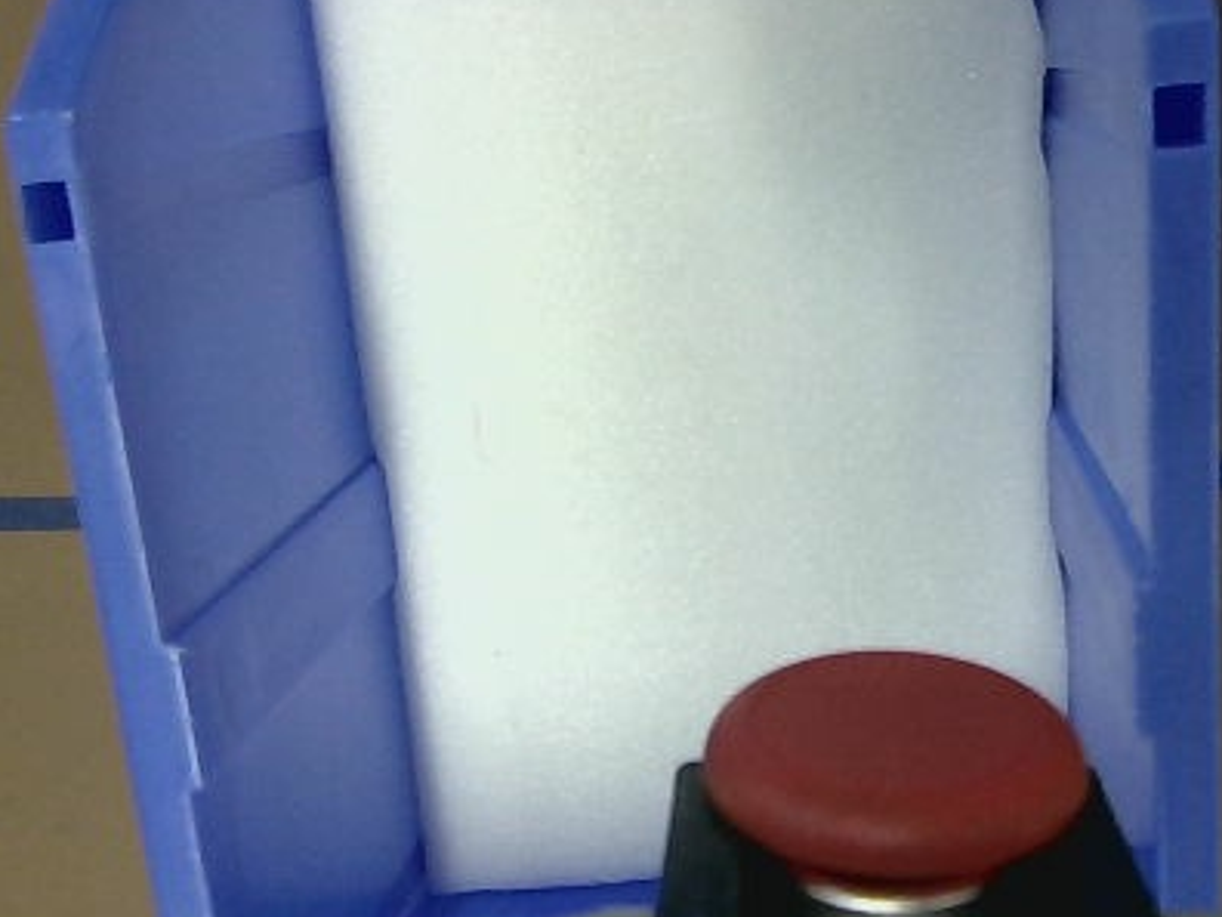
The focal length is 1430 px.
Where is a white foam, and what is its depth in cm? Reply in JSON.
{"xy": [686, 140], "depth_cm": 34.2}
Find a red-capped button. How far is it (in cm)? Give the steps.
Location: (905, 773)
Opposite edges: (705, 771), (1087, 771)
Size in the image = 1087 - 705 = 382 px
Actual size ≈ 3.9 cm
Depth = focal length · actual size / size in the image = 1430 · 3.9 / 382 = 14.6 cm
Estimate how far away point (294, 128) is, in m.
0.330
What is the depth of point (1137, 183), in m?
0.243
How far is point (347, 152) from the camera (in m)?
0.347
